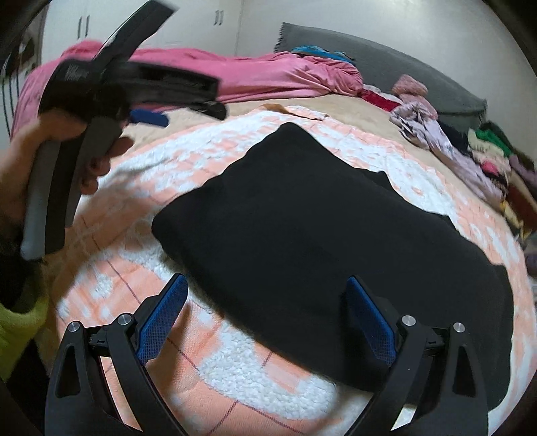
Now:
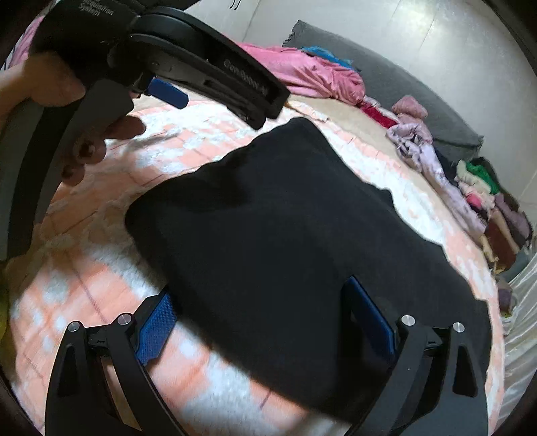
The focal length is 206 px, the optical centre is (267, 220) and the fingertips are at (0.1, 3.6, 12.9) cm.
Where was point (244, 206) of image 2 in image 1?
[243, 216]
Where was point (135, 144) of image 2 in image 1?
[152, 172]
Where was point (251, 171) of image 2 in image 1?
[248, 181]
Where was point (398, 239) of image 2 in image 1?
[399, 220]
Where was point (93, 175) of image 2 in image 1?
[123, 201]
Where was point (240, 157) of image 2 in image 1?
[237, 169]
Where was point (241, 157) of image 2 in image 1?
[238, 169]
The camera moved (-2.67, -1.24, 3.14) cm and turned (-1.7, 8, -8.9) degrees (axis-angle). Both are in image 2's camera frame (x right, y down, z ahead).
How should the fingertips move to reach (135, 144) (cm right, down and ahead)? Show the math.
Same point in image 1: (152, 172)
Lens distortion: too large to triangulate
Depth by eye ≈ 16.8 cm
Right of the camera ≈ -13.4 cm
Down from the camera ≈ -7.7 cm
From the fingertips = (right, down, depth) − fingertips = (-13.4, -7.7, 16.8) − (0.1, 3.6, 12.9) = (-13.5, -11.3, 3.9) cm
Between the fingers? no
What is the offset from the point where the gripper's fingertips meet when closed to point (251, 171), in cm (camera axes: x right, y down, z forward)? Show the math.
Same point in image 1: (248, 181)
Lens distortion: small
Without the rotation = (248, 181) rotated by (1.7, -8, 8.9) degrees = (225, 169)
Disparity in x = 225 − 251 = -26 px
Pixels from centre = 225 − 267 = -42 px
Depth = (focal length × move right − pixels from centre × move ahead) ÷ disparity = (206 × (-2.67) − (-42) × 3.14) ÷ (-26) = (-550.02 − (-131.88)) ÷ (-26) = -418.14 ÷ (-26) = 16.1 cm
Right of the camera = (x − centre x) × depth ÷ focal length = (251 − 267) × 16.1 ÷ 206 = -1.3 cm
Down from the camera = (y − centre y) × depth ÷ focal length = (171 − 220) × 16.1 ÷ 206 = -3.8 cm
From the fingertips = (right, down, depth) − fingertips = (-1.3, -3.8, 16.1) − (0.1, 3.6, 12.9) = (-1.4, -7.4, 3.2) cm
Between the fingers? no
